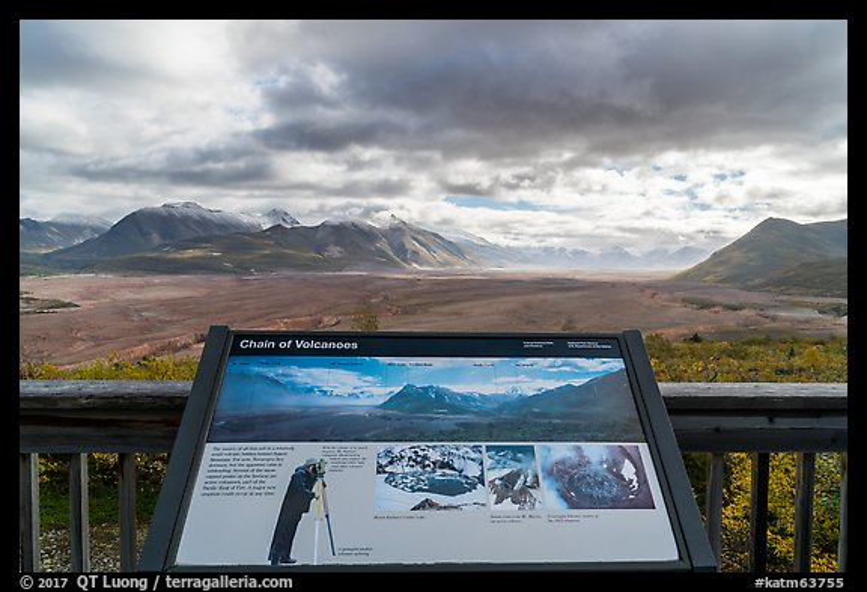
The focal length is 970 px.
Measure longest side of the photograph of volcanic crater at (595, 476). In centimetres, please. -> ~21.0 centimetres
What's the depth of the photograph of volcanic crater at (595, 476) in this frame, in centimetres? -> ~188.6 centimetres
